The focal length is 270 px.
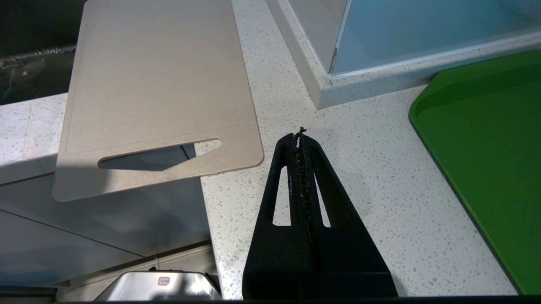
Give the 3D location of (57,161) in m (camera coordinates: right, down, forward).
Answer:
(-0.259, 0.010, 0.327)

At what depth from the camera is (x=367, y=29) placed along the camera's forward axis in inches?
11.36

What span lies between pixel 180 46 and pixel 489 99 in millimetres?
459

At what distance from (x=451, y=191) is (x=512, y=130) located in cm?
13.9

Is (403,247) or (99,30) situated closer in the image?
(403,247)

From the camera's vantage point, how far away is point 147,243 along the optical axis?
0.835m

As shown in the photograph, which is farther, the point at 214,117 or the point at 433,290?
the point at 214,117

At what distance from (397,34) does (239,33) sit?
0.791 feet

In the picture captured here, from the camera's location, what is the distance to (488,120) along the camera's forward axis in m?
0.363

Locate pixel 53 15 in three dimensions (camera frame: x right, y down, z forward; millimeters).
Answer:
(-535, -337, 664)

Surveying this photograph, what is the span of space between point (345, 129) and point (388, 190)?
0.302 feet

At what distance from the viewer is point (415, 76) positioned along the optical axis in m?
0.365

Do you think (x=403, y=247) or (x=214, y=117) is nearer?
(x=403, y=247)

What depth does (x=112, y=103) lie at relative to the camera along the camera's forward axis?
1.211ft

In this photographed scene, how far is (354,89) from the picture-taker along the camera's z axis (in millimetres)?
351

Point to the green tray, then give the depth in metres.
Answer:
(486, 152), 0.338 metres

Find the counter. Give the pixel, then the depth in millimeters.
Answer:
(381, 163), 328 millimeters

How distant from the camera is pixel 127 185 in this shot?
12.37 inches

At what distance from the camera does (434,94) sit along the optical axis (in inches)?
14.17
